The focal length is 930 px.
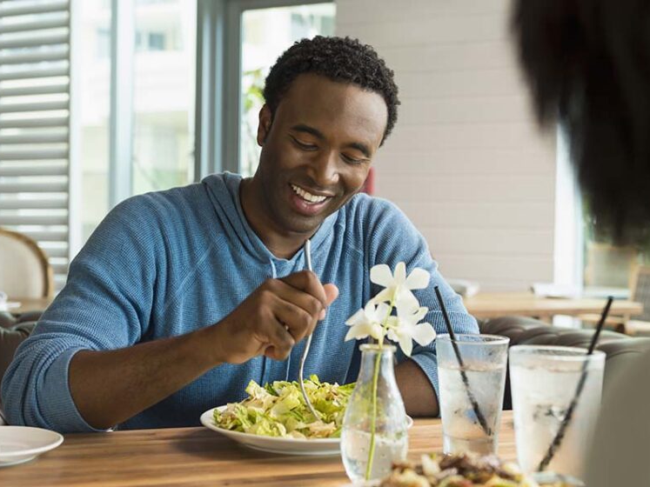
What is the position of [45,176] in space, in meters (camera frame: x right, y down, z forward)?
(-1.71, -0.41, 5.66)

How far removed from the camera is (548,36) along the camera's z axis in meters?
0.44

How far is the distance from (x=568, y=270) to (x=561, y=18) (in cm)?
459

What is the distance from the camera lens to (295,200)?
177cm

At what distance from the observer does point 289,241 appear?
6.04 ft

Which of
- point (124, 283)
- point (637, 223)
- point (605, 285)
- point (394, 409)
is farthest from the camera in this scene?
point (605, 285)

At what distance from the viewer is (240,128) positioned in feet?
18.1

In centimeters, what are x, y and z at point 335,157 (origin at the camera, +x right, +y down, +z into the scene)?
(2, -16, 174)

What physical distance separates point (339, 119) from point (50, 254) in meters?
4.26

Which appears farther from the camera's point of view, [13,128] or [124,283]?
[13,128]

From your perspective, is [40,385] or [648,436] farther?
[40,385]

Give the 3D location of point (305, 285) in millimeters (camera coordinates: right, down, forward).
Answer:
(-25, 56, 1231)

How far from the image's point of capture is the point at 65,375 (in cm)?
139

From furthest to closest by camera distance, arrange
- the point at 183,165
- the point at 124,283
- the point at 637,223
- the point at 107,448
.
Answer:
the point at 183,165, the point at 124,283, the point at 107,448, the point at 637,223

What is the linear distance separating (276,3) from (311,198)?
3.90 meters

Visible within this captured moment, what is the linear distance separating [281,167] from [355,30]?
3555 millimetres

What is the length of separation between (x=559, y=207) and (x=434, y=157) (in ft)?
2.34

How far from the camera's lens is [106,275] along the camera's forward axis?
1.57 m

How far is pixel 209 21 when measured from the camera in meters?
5.48

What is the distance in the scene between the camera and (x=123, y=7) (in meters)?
5.55

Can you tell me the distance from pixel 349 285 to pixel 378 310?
0.77 metres

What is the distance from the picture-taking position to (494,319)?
7.41 feet

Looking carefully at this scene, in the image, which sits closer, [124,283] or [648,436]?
[648,436]
